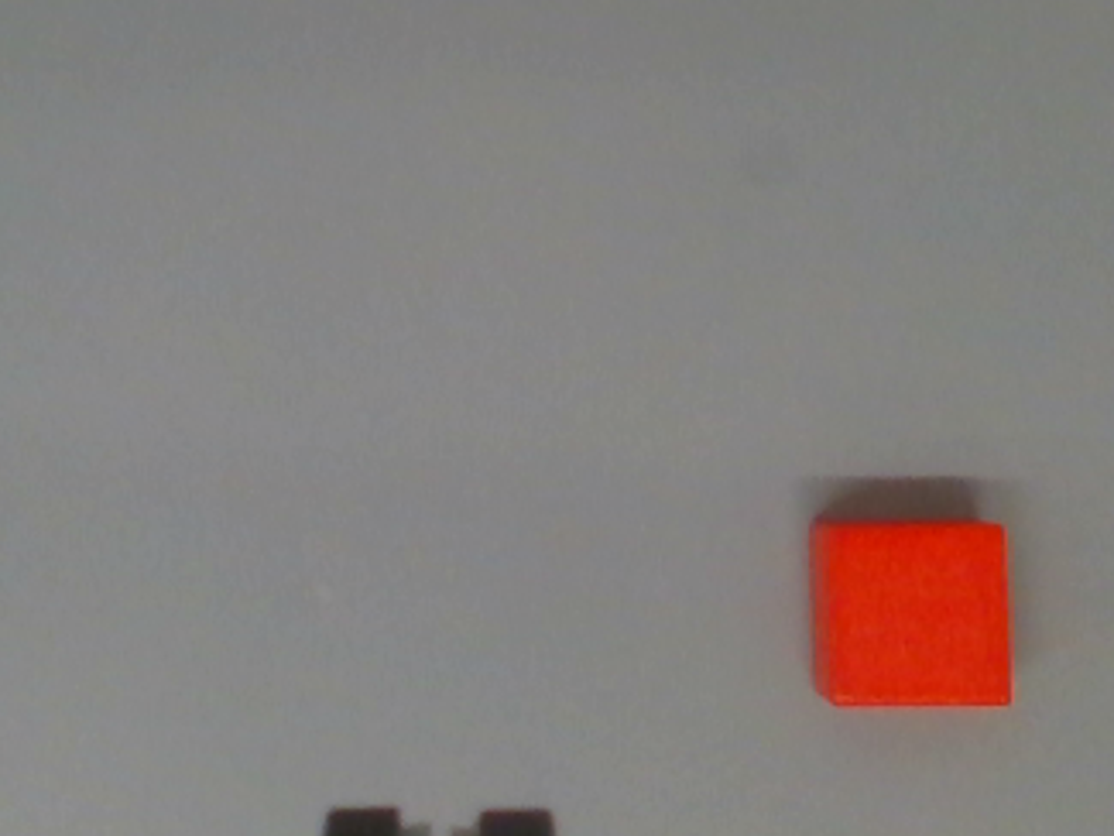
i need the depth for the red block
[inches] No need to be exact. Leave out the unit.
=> 20
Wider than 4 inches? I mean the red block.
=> no
